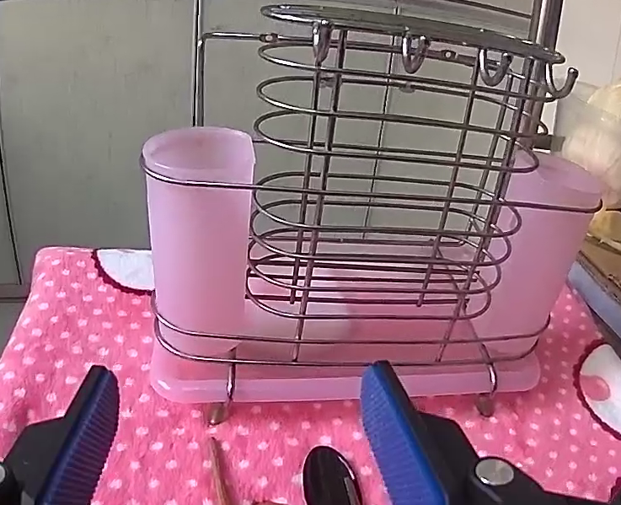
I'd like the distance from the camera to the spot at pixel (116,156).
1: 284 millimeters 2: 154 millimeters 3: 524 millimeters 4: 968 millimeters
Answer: 4
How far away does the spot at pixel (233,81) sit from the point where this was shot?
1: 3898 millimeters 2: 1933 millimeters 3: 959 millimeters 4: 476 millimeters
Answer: 3
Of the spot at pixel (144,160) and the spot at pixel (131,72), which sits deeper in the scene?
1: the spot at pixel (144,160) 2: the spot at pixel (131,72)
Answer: 2
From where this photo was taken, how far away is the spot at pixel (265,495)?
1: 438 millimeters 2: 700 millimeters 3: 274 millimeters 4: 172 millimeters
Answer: 3
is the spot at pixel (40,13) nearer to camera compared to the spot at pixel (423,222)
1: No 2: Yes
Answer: 2
